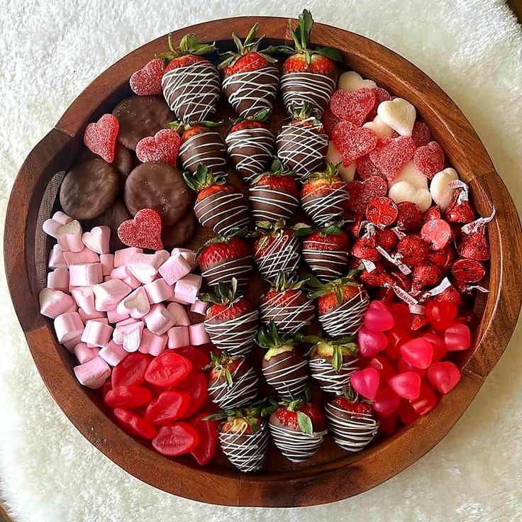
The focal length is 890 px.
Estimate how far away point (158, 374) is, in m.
0.606
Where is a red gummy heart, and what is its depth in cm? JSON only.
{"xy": [103, 137], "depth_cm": 62.7}
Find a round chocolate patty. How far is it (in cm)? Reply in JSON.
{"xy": [158, 191], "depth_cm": 61.9}
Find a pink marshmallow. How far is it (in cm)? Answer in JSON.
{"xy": [110, 294], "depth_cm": 61.1}
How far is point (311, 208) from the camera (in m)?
0.606
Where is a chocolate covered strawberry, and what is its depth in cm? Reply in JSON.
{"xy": [308, 70], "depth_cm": 61.6}
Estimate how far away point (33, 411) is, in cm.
67.1
